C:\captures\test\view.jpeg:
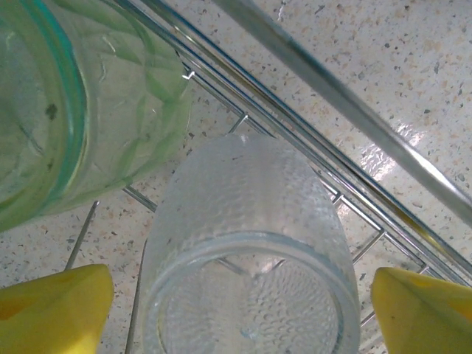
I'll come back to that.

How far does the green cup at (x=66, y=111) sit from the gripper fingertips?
About 6.9 cm
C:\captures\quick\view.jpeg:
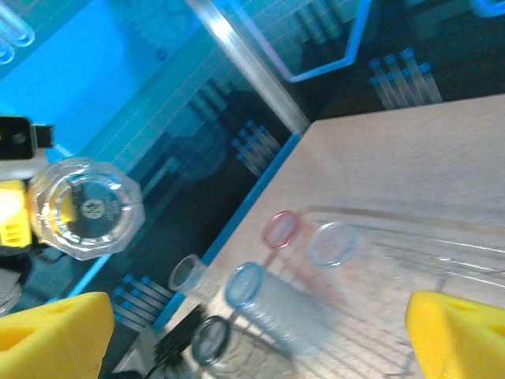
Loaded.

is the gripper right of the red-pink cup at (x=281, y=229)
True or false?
False
